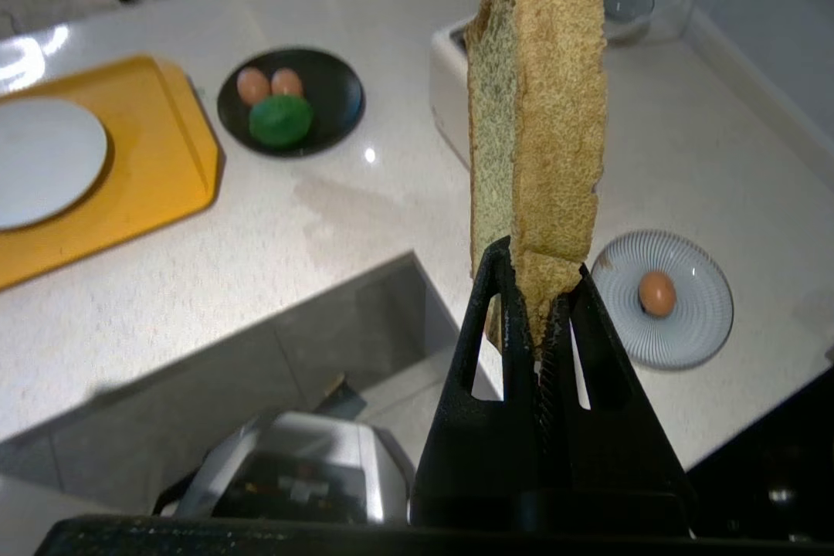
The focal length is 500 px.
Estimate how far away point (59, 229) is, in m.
0.62
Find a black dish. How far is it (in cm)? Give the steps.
Pixel: (333, 87)
Opposite edges: (218, 109), (365, 96)
Apparent span = √((365 - 218)² + (109 - 96)²) = 148 px
Real span ≈ 20.6 cm
Distance from the camera = focal length · real span / apparent span = 500 · 20.6 / 148 = 69.6 cm
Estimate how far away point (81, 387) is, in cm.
54.8
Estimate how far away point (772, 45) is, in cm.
74.0
